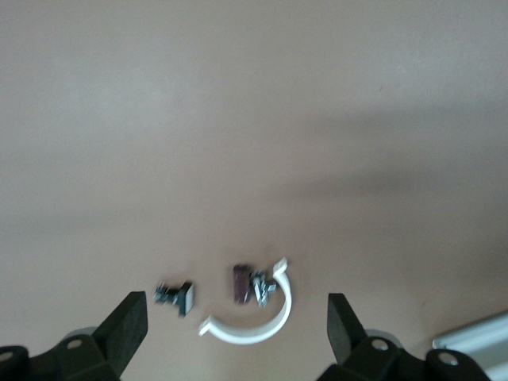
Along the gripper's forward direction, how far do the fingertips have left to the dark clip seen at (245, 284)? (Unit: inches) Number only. 13
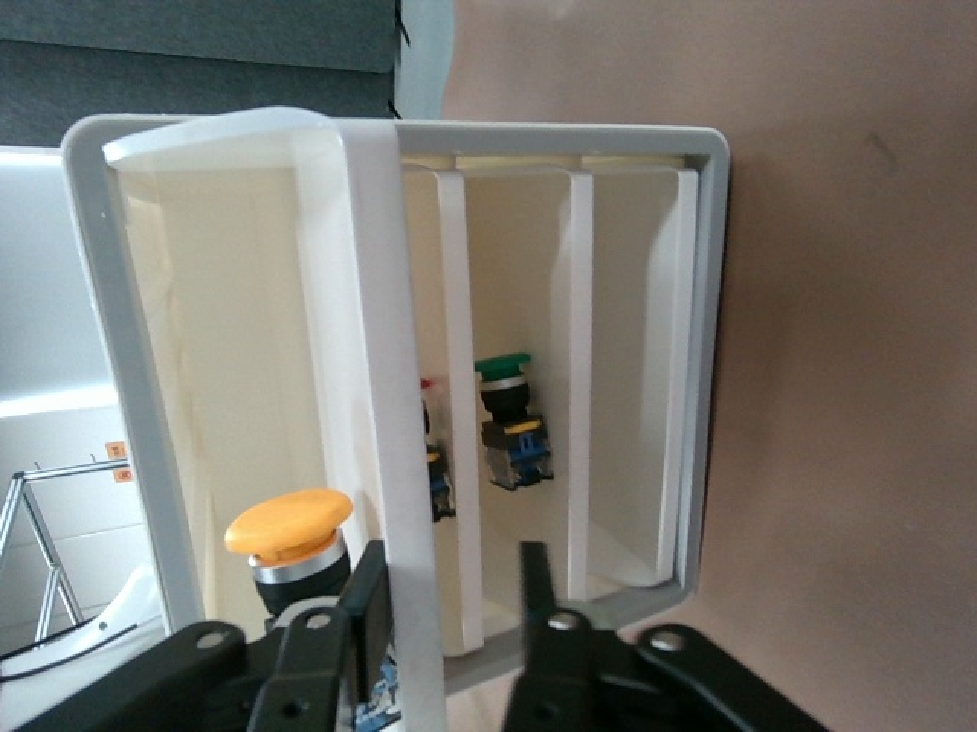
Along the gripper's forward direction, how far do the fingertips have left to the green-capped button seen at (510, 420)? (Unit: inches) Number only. 8
